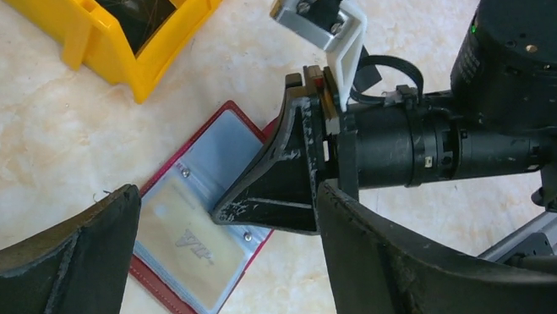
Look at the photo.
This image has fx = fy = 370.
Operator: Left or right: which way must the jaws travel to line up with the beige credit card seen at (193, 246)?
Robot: left
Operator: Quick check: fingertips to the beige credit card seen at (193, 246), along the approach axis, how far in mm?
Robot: 37 mm
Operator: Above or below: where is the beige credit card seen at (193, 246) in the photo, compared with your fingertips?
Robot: below
